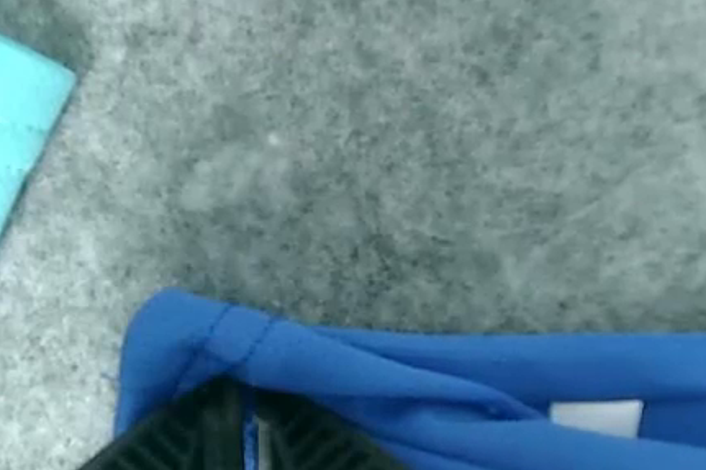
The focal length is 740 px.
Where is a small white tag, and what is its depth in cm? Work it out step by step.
Position in the image: (618, 420)
Edge pixels: (551, 418), (641, 418)
Apparent size = 641 - 551 = 90 px
Actual size ≈ 1.4 cm
Depth = focal length · actual size / apparent size = 740 · 1.4 / 90 = 11.5 cm
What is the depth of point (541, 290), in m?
0.123
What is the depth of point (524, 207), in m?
0.120
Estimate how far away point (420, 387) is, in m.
0.115
